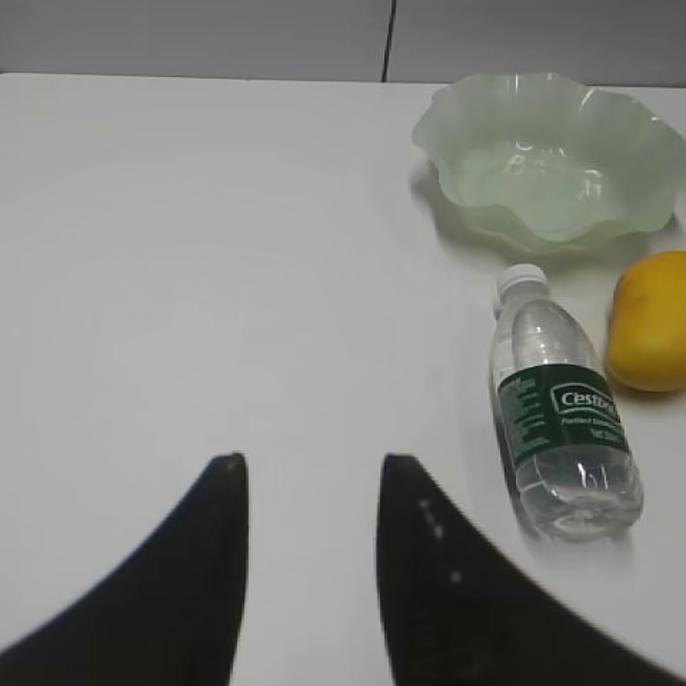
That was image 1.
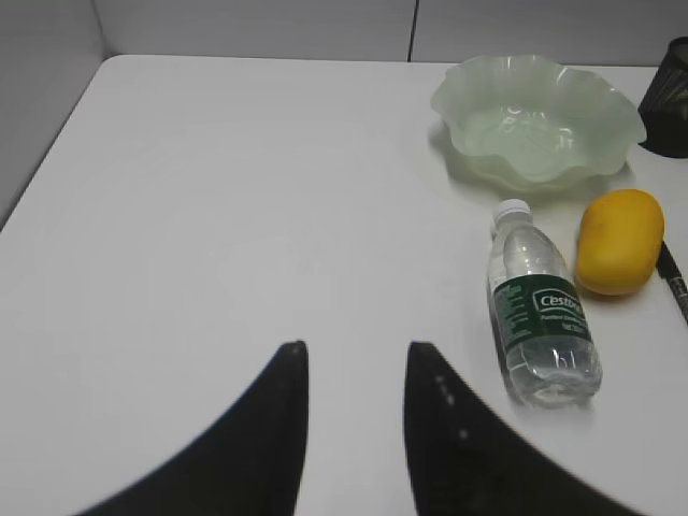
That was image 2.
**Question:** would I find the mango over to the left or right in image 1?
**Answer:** right

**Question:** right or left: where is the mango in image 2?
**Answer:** right

